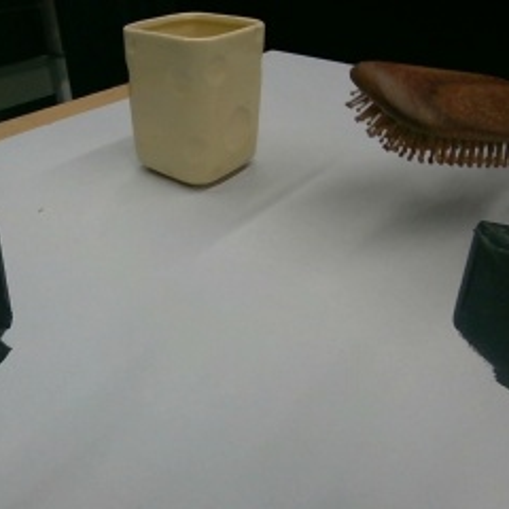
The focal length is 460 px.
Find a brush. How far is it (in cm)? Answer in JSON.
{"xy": [448, 117], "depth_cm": 24.8}
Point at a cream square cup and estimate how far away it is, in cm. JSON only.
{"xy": [191, 49], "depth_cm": 29.3}
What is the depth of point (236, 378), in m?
0.214
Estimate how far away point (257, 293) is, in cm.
26.3
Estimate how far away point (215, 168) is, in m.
0.347
